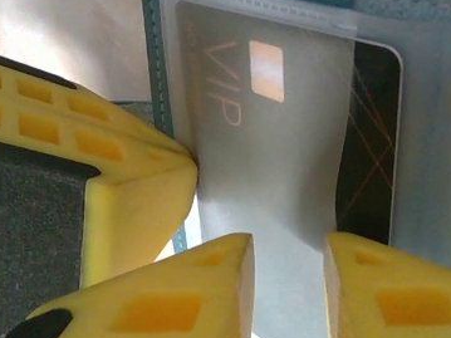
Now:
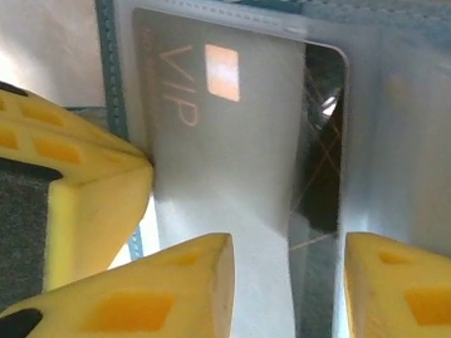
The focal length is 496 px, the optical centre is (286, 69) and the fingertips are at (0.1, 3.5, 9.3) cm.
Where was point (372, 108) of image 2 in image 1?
[429, 114]
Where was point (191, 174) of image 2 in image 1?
[235, 174]
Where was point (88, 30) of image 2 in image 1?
[136, 24]
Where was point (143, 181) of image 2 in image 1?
[187, 180]
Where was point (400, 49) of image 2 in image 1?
out of view
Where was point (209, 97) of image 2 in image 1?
[253, 96]
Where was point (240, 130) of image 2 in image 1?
[285, 131]
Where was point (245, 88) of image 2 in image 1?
[290, 88]
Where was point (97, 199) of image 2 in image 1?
[136, 198]
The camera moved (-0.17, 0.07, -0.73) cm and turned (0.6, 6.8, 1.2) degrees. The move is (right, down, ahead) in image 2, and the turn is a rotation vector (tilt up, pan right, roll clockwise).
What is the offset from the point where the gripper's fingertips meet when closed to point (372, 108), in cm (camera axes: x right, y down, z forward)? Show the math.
Same point in image 1: (429, 114)
Lens distortion: small
With the camera's turn undone = (429, 114) rotated by (-0.6, -6.8, -1.2) degrees = (368, 116)
Disparity in y = 116 - 108 = 8 px, too small to triangulate
Estimated depth: about 8.7 cm
Right of the camera = (x - centre x) * depth / focal length = (372 - 286) * 8.7 / 496 = 1.5 cm
Down from the camera = (y - centre y) * depth / focal length = (108 - 69) * 8.7 / 496 = 0.7 cm
From the fingertips = (right, down, depth) - fingertips = (1.5, 0.7, 8.7) - (0.1, 3.5, 9.3) = (1.4, -2.8, -0.6) cm
If I closed now, would that point be between the fingertips? no
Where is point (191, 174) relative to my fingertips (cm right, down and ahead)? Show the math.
Same point in image 1: (235, 174)
Lens distortion: small
With the camera's turn undone = (235, 174) rotated by (-0.6, -6.8, -1.2) degrees = (177, 183)
Disparity in x = 177 - 191 = -14 px
Pixels from centre = 177 - 286 = -109 px
Depth = (focal length * move right - pixels from centre * move ahead) / disparity = (496 * (-0.17) - (-109) * (-0.73)) / (-14) = (-84.32 - 79.57) / (-14) = -163.89 / (-14) = 11.7 cm
Right of the camera = (x - centre x) * depth / focal length = (191 - 286) * 11.7 / 496 = -2.2 cm
Down from the camera = (y - centre y) * depth / focal length = (174 - 69) * 11.7 / 496 = 2.5 cm
From the fingertips = (right, down, depth) - fingertips = (-2.2, 2.5, 11.7) - (0.1, 3.5, 9.3) = (-2.3, -1.0, 2.4) cm
If I closed now, would that point be between the fingertips? no
